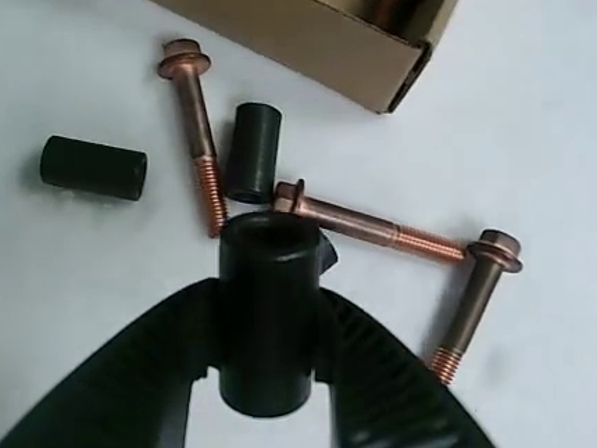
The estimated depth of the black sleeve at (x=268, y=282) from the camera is 11.7 centimeters.
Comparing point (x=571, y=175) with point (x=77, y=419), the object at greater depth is point (x=571, y=175).
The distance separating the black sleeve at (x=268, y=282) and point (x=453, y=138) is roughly 15.1 centimeters.
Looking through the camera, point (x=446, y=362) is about 21.8 centimeters away.
